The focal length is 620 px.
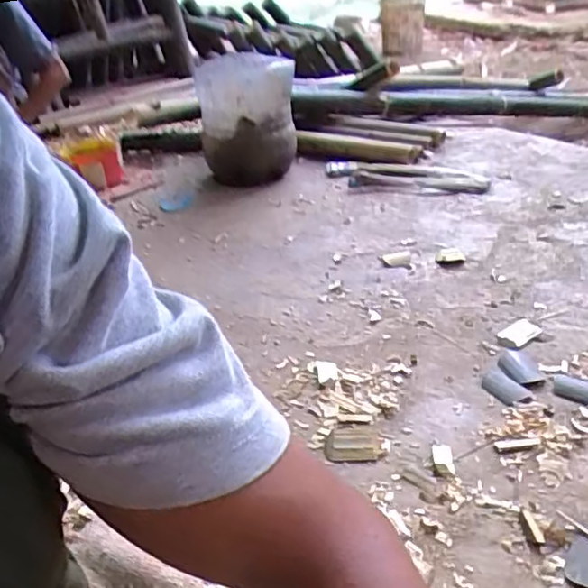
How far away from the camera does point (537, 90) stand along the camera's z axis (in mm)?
2030

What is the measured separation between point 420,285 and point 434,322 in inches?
4.35

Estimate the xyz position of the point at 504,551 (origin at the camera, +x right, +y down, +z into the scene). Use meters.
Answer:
(0.208, 0.254, 0.608)

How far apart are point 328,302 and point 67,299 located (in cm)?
85.6

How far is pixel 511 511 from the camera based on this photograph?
0.642 metres

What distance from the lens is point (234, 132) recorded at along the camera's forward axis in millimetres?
1371

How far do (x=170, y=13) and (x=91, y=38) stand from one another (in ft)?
0.938

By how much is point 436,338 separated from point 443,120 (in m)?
1.143

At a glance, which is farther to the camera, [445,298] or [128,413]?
[445,298]

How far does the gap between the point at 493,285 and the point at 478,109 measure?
3.450 ft

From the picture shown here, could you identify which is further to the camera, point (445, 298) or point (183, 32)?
point (183, 32)

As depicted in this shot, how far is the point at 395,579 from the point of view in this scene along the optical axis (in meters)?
0.243

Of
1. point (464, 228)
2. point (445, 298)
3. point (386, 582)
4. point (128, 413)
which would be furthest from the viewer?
point (464, 228)

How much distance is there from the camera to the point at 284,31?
2476 millimetres

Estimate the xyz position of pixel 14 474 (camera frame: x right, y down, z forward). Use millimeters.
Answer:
(-87, 56, 192)

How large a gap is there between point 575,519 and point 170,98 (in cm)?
153.5

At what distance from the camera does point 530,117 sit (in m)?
1.977

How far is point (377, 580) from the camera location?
240mm

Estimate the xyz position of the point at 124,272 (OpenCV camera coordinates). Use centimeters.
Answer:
(-5.5, -0.7, 20.0)

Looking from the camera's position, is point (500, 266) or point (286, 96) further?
point (286, 96)

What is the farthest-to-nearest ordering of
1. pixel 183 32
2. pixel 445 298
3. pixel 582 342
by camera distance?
pixel 183 32
pixel 445 298
pixel 582 342

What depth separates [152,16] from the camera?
2274 mm

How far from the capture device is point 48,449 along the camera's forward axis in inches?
7.88
